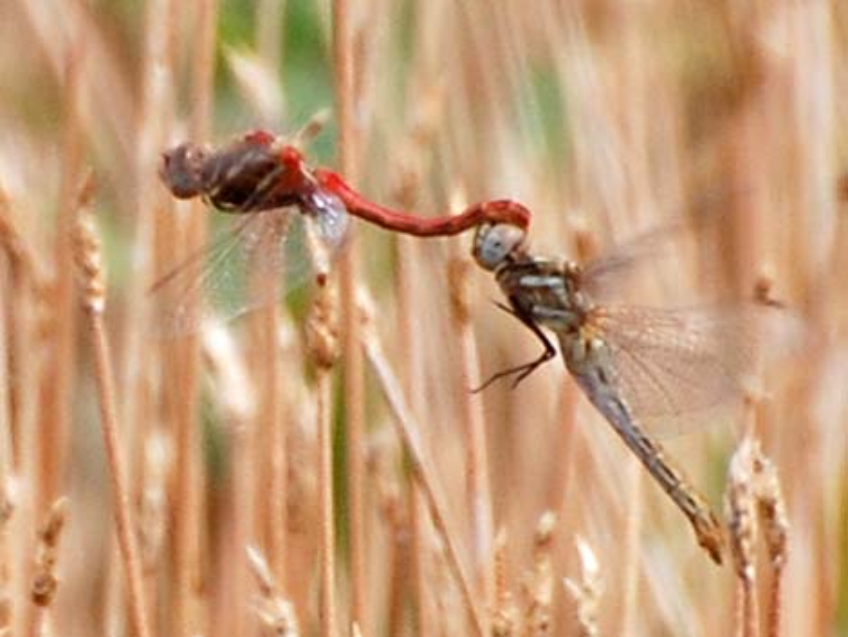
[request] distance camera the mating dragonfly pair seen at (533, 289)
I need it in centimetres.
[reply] About 35.2 centimetres.
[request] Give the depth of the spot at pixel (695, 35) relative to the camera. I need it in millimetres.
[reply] 504 millimetres from the camera.
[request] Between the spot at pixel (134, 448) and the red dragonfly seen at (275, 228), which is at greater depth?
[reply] The spot at pixel (134, 448), I'd say.
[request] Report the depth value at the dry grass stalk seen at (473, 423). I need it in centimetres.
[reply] It's 36.5 centimetres away.
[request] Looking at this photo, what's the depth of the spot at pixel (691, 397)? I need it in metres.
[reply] Its depth is about 0.366 metres.
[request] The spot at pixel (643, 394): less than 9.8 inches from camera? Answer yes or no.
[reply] no
